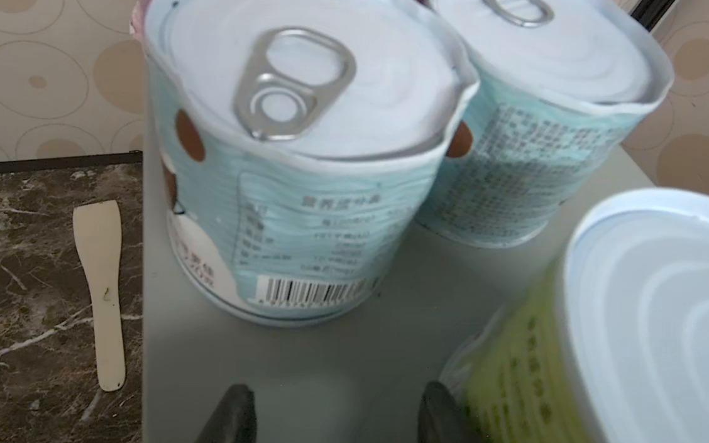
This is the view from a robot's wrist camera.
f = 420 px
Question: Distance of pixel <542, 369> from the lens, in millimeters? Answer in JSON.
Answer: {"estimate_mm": 68}

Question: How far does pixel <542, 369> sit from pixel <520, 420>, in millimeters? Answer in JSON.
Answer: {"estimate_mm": 10}

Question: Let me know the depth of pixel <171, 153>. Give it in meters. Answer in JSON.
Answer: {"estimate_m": 0.088}

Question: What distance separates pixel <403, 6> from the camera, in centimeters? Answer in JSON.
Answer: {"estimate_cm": 11.2}

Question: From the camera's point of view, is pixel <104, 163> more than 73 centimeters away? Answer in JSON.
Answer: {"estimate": false}

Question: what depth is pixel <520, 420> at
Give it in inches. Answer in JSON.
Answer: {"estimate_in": 2.9}

